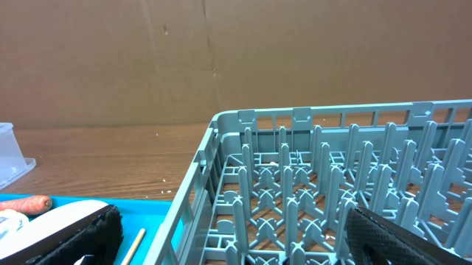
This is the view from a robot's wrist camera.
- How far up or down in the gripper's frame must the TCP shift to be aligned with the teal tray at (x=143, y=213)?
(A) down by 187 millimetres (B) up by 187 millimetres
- A
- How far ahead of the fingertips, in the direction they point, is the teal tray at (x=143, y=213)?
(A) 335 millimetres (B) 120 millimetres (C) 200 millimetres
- C
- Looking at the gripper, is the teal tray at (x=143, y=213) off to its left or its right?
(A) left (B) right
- A
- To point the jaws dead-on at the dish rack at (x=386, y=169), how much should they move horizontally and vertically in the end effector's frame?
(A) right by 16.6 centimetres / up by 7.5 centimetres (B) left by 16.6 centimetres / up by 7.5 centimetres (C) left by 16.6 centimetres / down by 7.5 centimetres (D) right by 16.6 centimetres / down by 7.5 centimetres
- D
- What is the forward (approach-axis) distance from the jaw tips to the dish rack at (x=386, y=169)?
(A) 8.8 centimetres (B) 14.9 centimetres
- B
